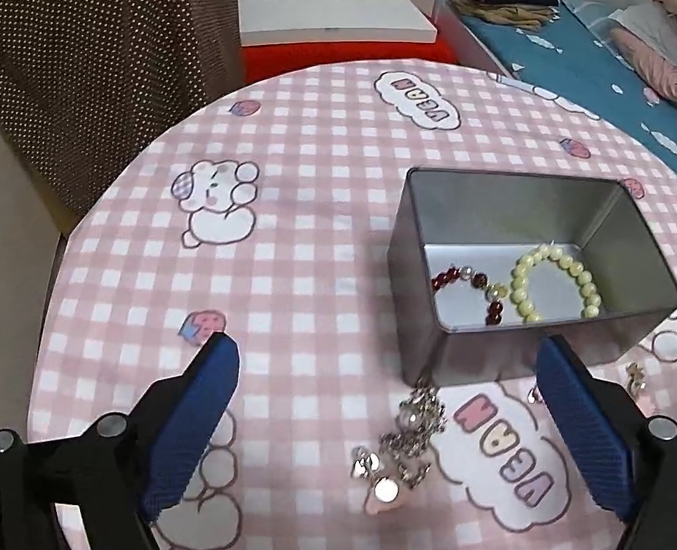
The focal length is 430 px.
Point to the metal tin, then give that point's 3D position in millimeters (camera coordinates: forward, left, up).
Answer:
(528,326), at (164, -77, -23)

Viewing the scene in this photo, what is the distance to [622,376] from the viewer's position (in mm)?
221

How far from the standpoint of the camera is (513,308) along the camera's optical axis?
245 millimetres

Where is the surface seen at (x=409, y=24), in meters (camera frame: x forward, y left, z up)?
(1.129, -0.202, 0.749)

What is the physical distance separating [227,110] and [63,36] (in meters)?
0.507

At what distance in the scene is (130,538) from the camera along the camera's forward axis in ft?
0.166

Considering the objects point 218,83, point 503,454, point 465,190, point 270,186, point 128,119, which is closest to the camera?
point 503,454

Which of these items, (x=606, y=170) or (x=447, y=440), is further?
(x=606, y=170)

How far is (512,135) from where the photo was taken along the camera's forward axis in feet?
1.132

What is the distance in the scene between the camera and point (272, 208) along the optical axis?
0.919 feet

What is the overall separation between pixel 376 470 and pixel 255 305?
110 mm

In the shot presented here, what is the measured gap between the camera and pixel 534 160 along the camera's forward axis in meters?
0.328

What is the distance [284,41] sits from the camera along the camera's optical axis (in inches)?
42.83

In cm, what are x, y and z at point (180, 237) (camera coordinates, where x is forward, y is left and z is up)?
(26.2, 10.2, 2.2)

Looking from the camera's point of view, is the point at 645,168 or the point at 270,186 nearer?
the point at 270,186

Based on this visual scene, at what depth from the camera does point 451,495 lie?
0.609 feet

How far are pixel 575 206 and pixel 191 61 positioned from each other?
2.116ft

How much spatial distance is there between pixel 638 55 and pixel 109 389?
1.599m
